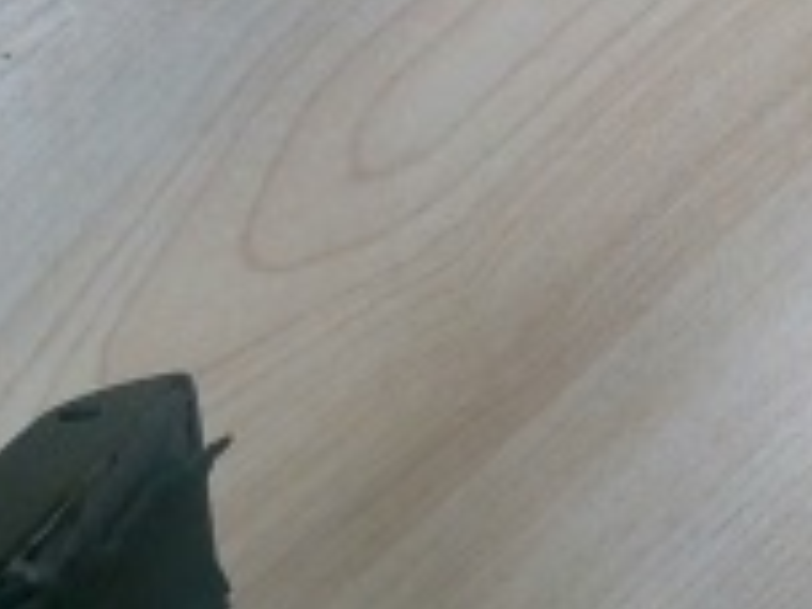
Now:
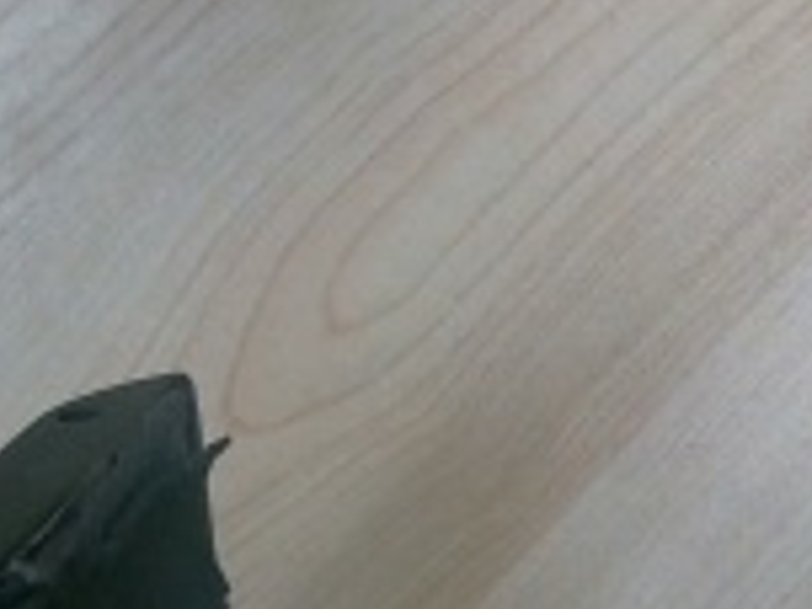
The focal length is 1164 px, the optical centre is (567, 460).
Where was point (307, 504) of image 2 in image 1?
[320, 348]
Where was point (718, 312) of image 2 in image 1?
[744, 190]
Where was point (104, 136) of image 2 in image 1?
out of view
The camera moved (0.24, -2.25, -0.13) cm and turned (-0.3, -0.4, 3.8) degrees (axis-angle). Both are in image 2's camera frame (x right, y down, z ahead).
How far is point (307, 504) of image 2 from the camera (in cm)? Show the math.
Same point in image 1: (320, 348)
Lens distortion: small
Without the rotation = (320, 348) rotated by (0.3, 0.4, -3.8) degrees = (321, 358)
Parallax in y = 358 - 504 = -146 px
Pixels from centre = 358 - 460 = -102 px
Depth = (focal length * move down - pixels from centre * move ahead) / parallax = (1164 * (-2.25) - (-102) * (-0.13)) / (-146) = (-2619 - 13.26) / (-146) = -2632.26 / (-146) = 18.0 cm
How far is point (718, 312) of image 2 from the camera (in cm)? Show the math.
Same point in image 1: (744, 190)
Lens distortion: small
Without the rotation = (744, 190) rotated by (0.3, 0.4, -3.8) degrees = (734, 172)
Parallax in y = 172 - 312 = -140 px
Pixels from centre = 172 - 460 = -288 px
Depth = (focal length * move down - pixels from centre * move ahead) / parallax = (1164 * (-2.25) - (-288) * (-0.13)) / (-140) = (-2619 - 37.44) / (-140) = -2656.44 / (-140) = 19.0 cm
